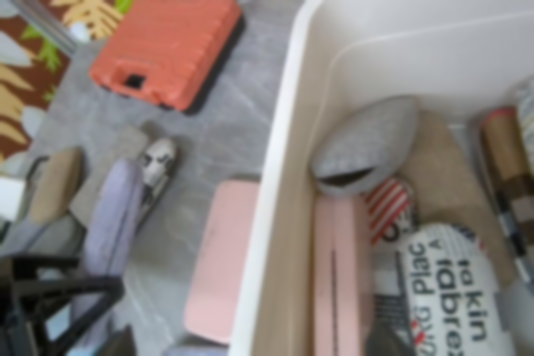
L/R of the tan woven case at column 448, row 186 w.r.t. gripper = right
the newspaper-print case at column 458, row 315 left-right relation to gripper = right
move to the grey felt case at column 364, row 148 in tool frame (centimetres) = 7.6 to the right; 0.8 up; 12.2 forward
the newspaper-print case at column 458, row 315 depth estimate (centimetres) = 21.4
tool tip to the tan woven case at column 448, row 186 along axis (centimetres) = 17.6
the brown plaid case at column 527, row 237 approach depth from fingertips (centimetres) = 12.3
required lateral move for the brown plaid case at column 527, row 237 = right
